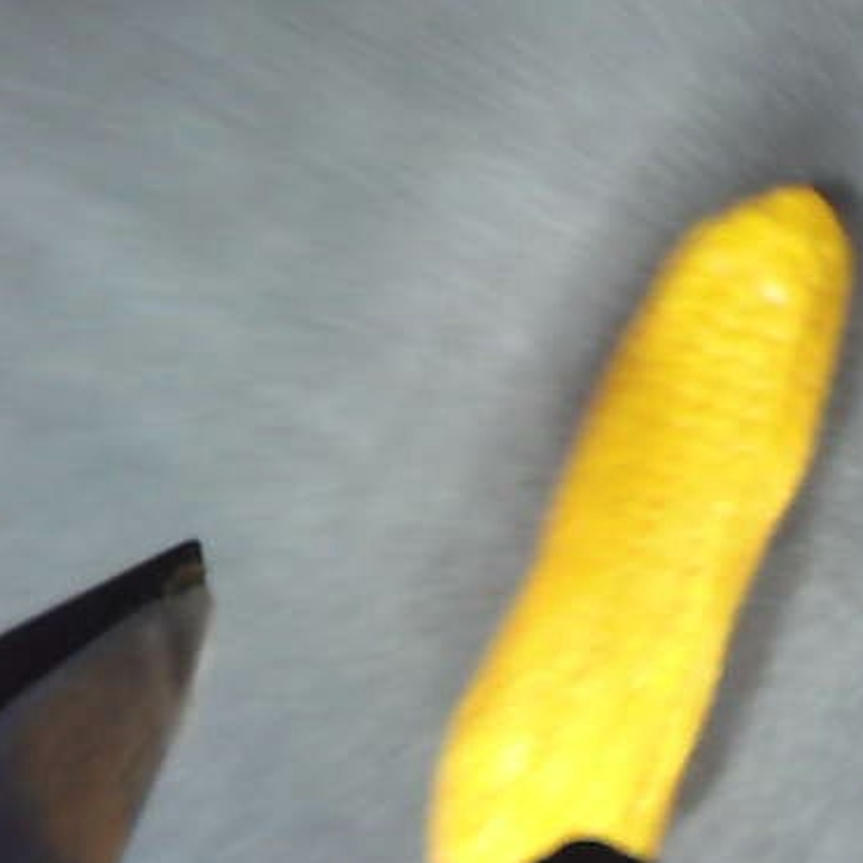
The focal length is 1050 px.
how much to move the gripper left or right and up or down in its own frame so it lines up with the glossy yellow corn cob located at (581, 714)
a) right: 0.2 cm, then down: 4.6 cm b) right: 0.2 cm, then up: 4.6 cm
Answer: a) right: 0.2 cm, then down: 4.6 cm
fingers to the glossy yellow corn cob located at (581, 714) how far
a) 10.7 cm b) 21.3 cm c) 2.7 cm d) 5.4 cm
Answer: d) 5.4 cm
